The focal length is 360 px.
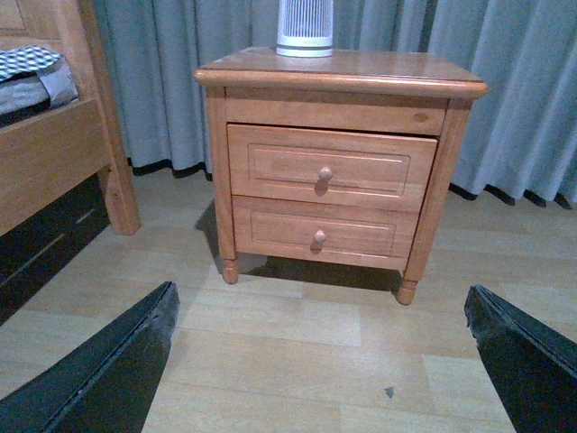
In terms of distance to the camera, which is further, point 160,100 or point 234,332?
point 160,100

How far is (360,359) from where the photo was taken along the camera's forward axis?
2.241 feet

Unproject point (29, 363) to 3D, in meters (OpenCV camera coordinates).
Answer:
(-0.476, 0.261, 0.655)

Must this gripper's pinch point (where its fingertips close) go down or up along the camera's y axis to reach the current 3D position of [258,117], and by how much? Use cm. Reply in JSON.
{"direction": "up", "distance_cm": 19.8}

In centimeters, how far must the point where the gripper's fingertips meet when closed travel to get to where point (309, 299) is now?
73.4

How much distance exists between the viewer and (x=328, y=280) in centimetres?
87.6

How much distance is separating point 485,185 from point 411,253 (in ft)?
2.262

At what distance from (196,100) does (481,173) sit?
981 mm

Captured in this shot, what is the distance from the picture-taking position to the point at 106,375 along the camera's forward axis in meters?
0.068

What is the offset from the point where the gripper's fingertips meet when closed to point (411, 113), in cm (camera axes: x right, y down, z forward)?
(19.0, -19.6, 47.5)

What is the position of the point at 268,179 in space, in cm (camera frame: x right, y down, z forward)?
(-3.8, -7.8, 67.6)

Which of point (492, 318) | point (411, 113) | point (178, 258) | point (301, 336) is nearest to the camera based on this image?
point (492, 318)

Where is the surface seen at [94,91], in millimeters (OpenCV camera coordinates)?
(-434, -291, 797)

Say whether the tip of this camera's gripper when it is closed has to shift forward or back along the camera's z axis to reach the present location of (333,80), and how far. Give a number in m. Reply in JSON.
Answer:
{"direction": "forward", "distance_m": 0.453}

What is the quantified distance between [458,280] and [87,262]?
0.934 meters

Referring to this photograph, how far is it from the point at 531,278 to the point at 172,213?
3.339 ft

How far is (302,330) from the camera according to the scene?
742 mm

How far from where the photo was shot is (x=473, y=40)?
968 millimetres

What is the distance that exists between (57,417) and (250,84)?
1.889ft

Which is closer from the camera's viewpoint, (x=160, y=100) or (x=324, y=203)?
(x=324, y=203)

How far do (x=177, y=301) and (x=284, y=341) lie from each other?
2.136 ft

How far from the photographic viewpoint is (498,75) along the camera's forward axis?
1031mm

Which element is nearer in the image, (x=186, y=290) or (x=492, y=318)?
(x=492, y=318)

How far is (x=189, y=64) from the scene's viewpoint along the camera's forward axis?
3.688 feet

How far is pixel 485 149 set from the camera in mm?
1144

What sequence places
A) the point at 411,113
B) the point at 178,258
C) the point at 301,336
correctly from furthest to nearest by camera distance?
1. the point at 178,258
2. the point at 301,336
3. the point at 411,113

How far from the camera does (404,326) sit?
755mm
